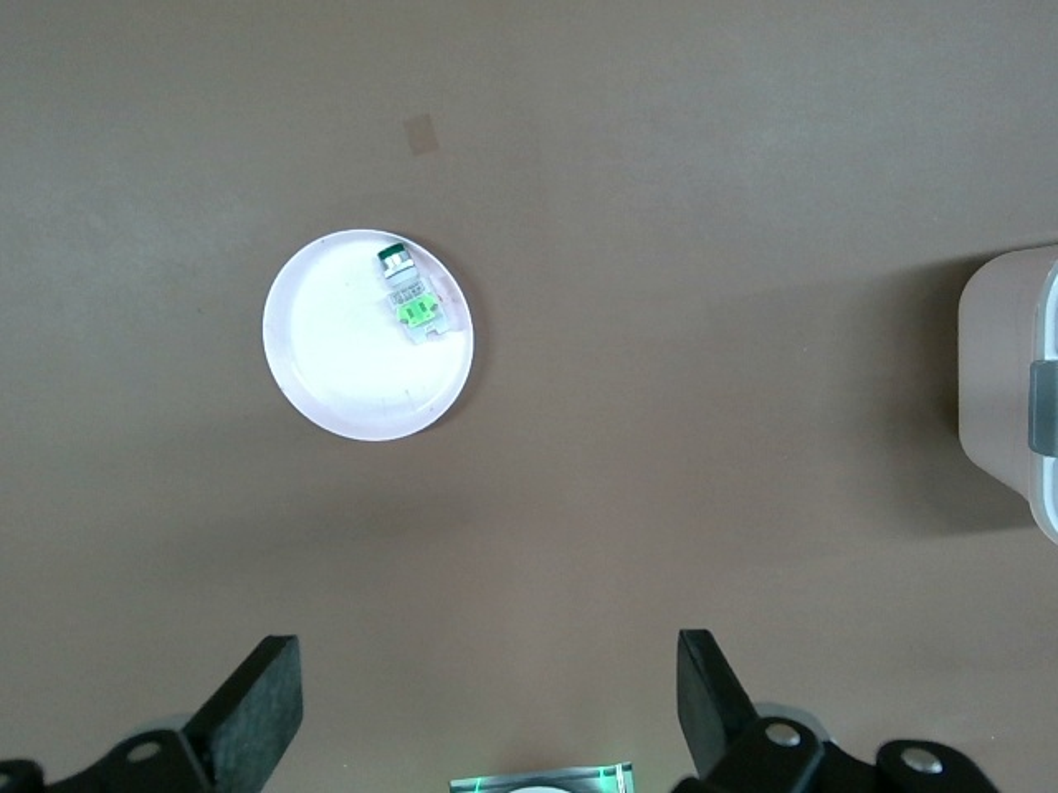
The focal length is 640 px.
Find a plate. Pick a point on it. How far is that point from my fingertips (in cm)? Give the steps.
Where the fingertips would meet: at (494, 646), depth: about 16.4 cm
Plate: at (347, 364), depth: about 57.8 cm
Ahead = object depth - fingertip depth = 57.8 - 16.4 = 41.4 cm
Right of the fingertips: about -15.8 cm
Down from the fingertips: about -9.8 cm
Straight-line distance = sqrt(ahead^2 + right^2 + down^2) = sqrt(41.4^2 + (-15.8)^2 + (-9.8)^2) = 45.4 cm
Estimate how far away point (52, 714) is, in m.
0.67
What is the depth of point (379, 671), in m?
0.65
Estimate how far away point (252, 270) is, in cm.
56.3
